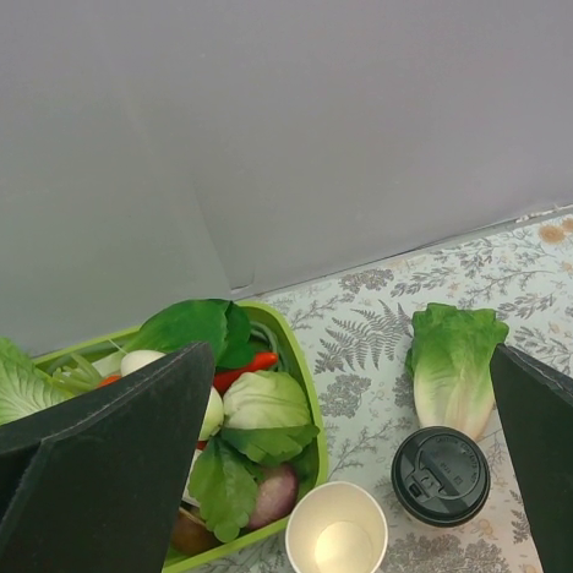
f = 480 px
(1) I'm aiming for the black lid seen at x=441, y=478: left or right from here? Answer in JSON.
Solution: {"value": "right"}
(2) What's the approach distance from the fingertips to the black lid seen at x=441, y=478? I need it in millimetres. Roughly is fine. Answer in JSON.
Solution: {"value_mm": 70}
